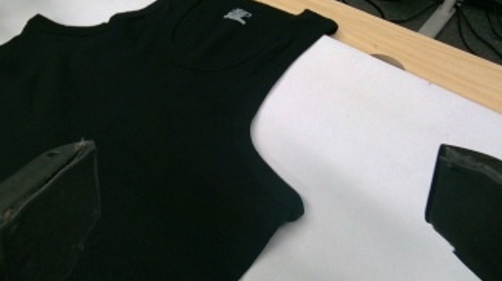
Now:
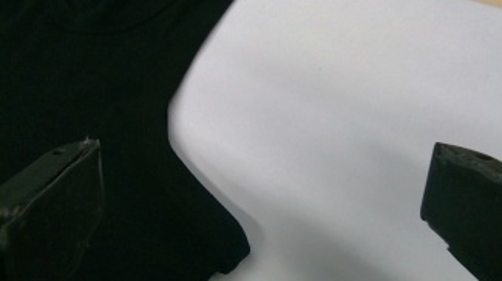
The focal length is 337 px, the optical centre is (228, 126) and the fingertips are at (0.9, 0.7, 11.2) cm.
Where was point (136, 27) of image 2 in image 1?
[225, 69]
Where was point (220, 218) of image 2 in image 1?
[286, 189]
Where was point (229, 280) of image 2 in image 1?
[292, 226]
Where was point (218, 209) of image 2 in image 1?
[284, 184]
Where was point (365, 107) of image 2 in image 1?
[375, 141]
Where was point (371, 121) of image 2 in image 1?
[379, 150]
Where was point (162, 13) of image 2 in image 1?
[243, 63]
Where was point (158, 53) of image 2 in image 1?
[242, 89]
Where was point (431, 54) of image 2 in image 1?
[416, 116]
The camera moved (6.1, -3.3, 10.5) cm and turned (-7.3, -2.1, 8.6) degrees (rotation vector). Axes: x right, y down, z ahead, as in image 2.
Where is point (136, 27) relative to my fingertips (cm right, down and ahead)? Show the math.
In image 1: (225, 69)
Lens distortion: small
Without the rotation = (225, 69) rotated by (7.3, 2.1, -8.6) degrees = (225, 24)
Parallax in x = 225 − 136 = 89 px
Pixels from centre = 225 − 228 = -3 px
Depth = (focal length × move right − pixels from centre × move ahead) ÷ parallax = (337 × 6.1 − (-3) × 10.5) ÷ 89 = (2055.7 − (-31.5)) ÷ 89 = 2087.2 ÷ 89 = 23.5 cm
Right of the camera = (x − centre x) × depth ÷ focal length = (136 − 228) × 23.5 ÷ 337 = -6.4 cm
Down from the camera = (y − centre y) × depth ÷ focal length = (27 − 126) × 23.5 ÷ 337 = -6.9 cm
Offset = (right, down, depth) − fingertips = (-6.4, -6.9, 23.5) − (0.9, 0.7, 11.2) = (-7.3, -7.6, 12.3) cm
Between the fingers? no
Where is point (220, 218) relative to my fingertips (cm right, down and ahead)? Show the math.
In image 1: (286, 189)
Lens distortion: small
Without the rotation = (286, 189) rotated by (7.3, 2.1, -8.6) degrees = (303, 136)
Parallax in x = 303 − 220 = 83 px
Pixels from centre = 303 − 228 = 75 px
Depth = (focal length × move right − pixels from centre × move ahead) ÷ parallax = (337 × 6.1 − 75 × 10.5) ÷ 83 = (2055.7 − 787.5) ÷ 83 = 1268.2 ÷ 83 = 15.3 cm
Right of the camera = (x − centre x) × depth ÷ focal length = (220 − 228) × 15.3 ÷ 337 = -0.4 cm
Down from the camera = (y − centre y) × depth ÷ focal length = (218 − 126) × 15.3 ÷ 337 = 4.2 cm
Offset = (right, down, depth) − fingertips = (-0.4, 4.2, 15.3) − (0.9, 0.7, 11.2) = (-1.3, 3.5, 4.1) cm
Between the fingers? no
